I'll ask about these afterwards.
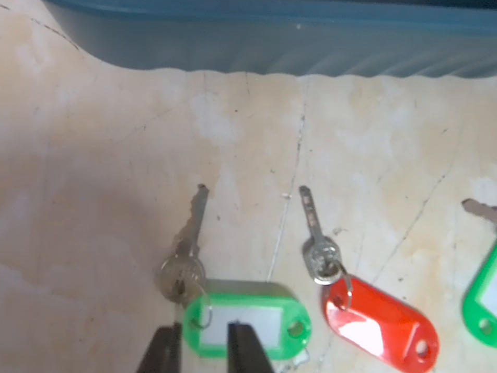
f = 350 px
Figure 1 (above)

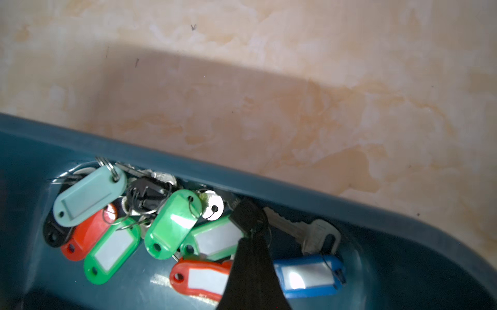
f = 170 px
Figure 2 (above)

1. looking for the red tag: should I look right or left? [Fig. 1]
right
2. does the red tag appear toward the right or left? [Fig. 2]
left
